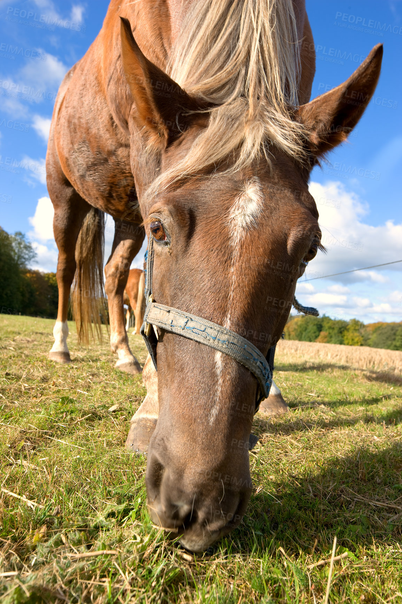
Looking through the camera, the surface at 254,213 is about 50.5 centimeters away.
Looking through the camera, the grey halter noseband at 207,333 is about 46.7 centimeters away.
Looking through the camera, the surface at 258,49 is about 63.4 centimeters away.
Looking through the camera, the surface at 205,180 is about 53.4 centimeters away.
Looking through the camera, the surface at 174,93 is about 57.0 centimeters away.
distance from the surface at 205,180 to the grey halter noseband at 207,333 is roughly 20.5 centimeters
